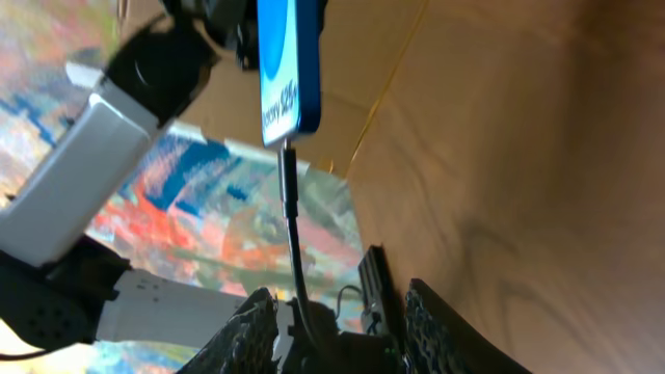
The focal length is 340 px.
How far the fingers are from the phone @ [289, 27]?
A) 14 cm
B) 22 cm
C) 9 cm
D) 34 cm
=> C)
